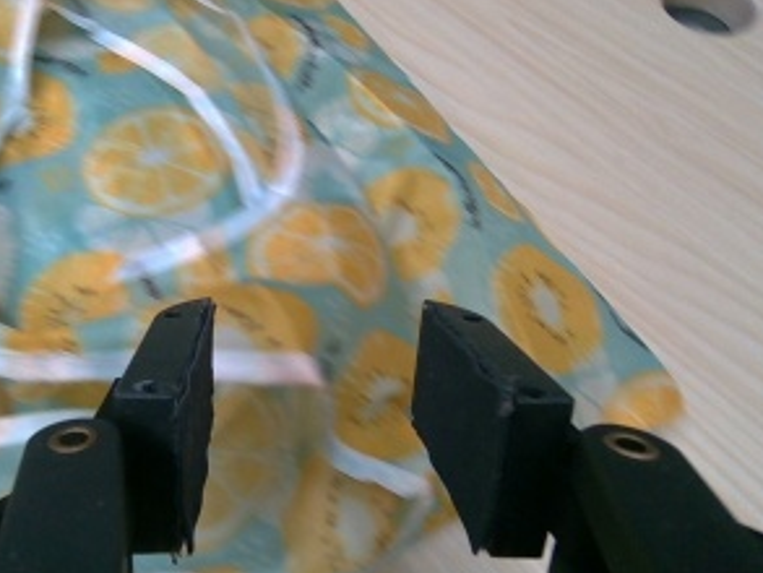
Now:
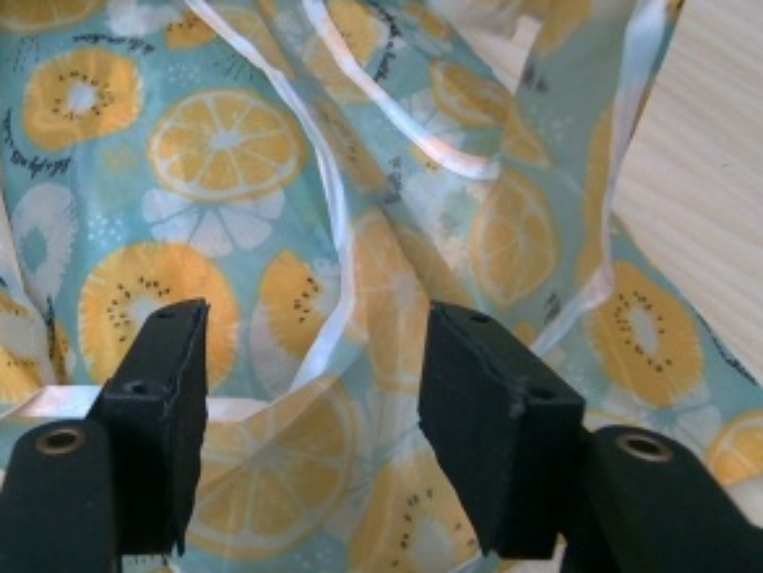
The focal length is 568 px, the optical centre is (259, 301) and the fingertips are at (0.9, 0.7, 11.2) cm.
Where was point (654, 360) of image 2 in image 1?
[558, 333]
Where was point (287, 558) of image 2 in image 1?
[228, 547]
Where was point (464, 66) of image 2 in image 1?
[381, 73]
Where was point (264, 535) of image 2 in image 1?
[207, 529]
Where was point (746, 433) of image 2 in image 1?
[638, 394]
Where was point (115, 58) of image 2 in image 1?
[50, 84]
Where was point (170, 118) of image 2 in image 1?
[103, 139]
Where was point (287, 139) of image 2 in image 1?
[211, 153]
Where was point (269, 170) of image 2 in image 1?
[195, 182]
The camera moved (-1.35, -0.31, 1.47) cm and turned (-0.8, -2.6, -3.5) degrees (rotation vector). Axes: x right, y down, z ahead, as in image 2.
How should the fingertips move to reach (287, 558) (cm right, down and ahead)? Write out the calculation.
Same point in image 1: (228, 547)
Lens distortion: small
Without the rotation = (228, 547) rotated by (0.8, 2.6, 3.5) degrees = (239, 536)
Disparity in x = 239 - 287 = -48 px
Pixels from centre = 239 - 259 = -20 px
Depth = (focal length * move right - pixels from centre * move ahead) / disparity = (568 * (-1.35) - (-20) * 1.47) / (-48) = (-766.8 - (-29.4)) / (-48) = -737.4 / (-48) = 15.4 cm
Right of the camera = (x - centre x) * depth / focal length = (287 - 259) * 15.4 / 568 = 0.8 cm
Down from the camera = (y - centre y) * depth / focal length = (558 - 301) * 15.4 / 568 = 7.0 cm
Offset = (right, down, depth) - fingertips = (0.8, 7.0, 15.4) - (0.9, 0.7, 11.2) = (-0.1, 6.3, 4.2) cm
Between the fingers? no
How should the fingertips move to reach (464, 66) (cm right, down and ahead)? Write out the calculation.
Same point in image 1: (381, 73)
Lens distortion: small
Without the rotation = (381, 73) rotated by (0.8, 2.6, 3.5) degrees = (423, 70)
Disparity in x = 423 - 464 = -41 px
Pixels from centre = 423 - 259 = 164 px
Depth = (focal length * move right - pixels from centre * move ahead) / disparity = (568 * (-1.35) - 164 * 1.47) / (-41) = (-766.8 - 241.08) / (-41) = -1007.88 / (-41) = 24.6 cm
Right of the camera = (x - centre x) * depth / focal length = (464 - 259) * 24.6 / 568 = 8.9 cm
Down from the camera = (y - centre y) * depth / focal length = (66 - 301) * 24.6 / 568 = -10.2 cm
Offset = (right, down, depth) - fingertips = (8.9, -10.2, 24.6) - (0.9, 0.7, 11.2) = (8.0, -10.9, 13.4) cm
Between the fingers? no
